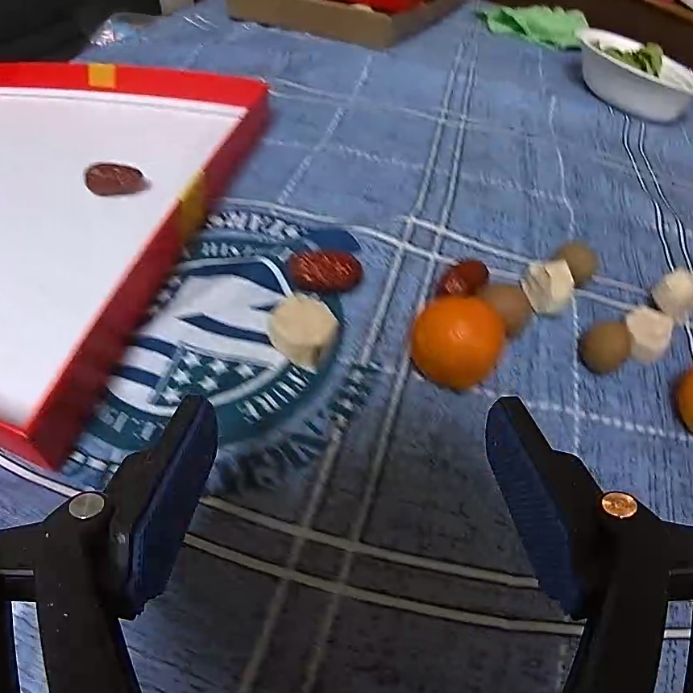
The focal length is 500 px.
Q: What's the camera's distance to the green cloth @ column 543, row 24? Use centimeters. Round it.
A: It's 54 centimeters away.
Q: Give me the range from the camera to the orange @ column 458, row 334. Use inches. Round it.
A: 7 inches.
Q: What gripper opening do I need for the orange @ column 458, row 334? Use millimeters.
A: Approximately 33 millimeters.
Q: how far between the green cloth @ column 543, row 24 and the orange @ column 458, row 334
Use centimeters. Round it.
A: The distance is about 56 centimeters.
